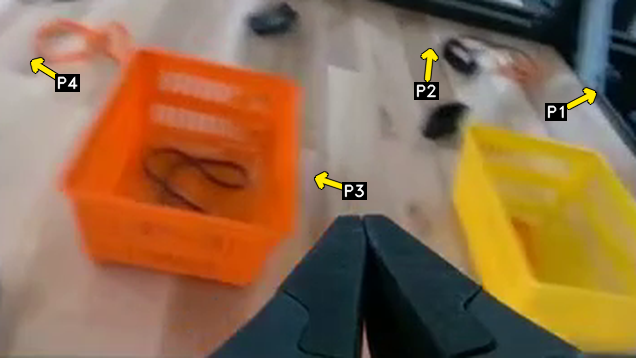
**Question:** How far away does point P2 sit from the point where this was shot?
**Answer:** 646 millimetres

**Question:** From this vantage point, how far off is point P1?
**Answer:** 674 millimetres

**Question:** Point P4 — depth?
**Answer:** 433 millimetres

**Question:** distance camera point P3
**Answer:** 418 millimetres

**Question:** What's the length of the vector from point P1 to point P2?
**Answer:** 200 millimetres

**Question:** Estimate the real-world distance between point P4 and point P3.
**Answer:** 231 millimetres

